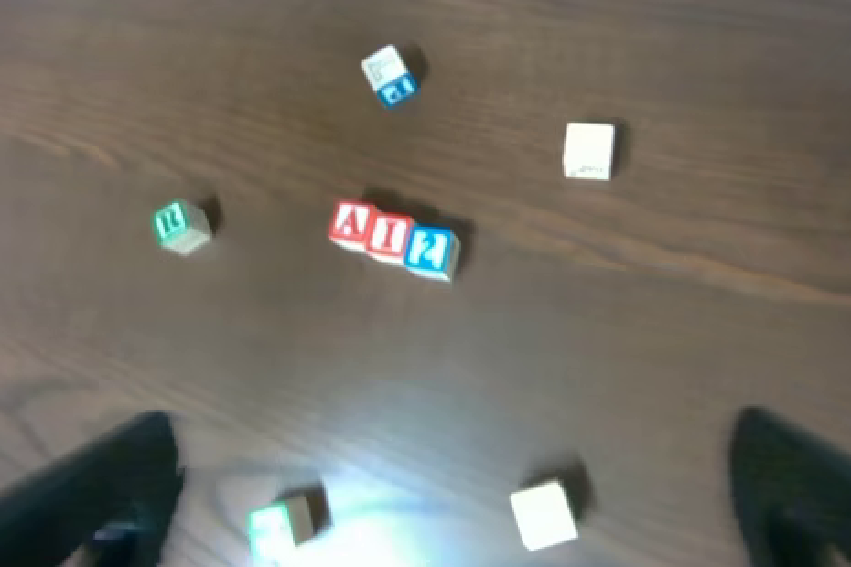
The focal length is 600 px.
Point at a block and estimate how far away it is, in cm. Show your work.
Location: (387, 74)
Edges: (376, 54), (403, 100)
Span in pixels = √((403 − 376)² + (100 − 54)²) = 53 px
Real span ≈ 4.0 cm
Distance = focal length × real span / span in pixels = 600 × 4.0 / 53 = 45.3 cm
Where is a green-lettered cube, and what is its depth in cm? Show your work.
Location: (180, 220)
Edges: (170, 203), (193, 251)
Span in pixels = √((193 − 170)² + (251 − 203)²) = 53 px
Real span ≈ 4.2 cm
Distance = focal length × real span / span in pixels = 600 × 4.2 / 53 = 47.5 cm
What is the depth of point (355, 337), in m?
0.432
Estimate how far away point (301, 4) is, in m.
0.525
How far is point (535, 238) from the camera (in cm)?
41.9
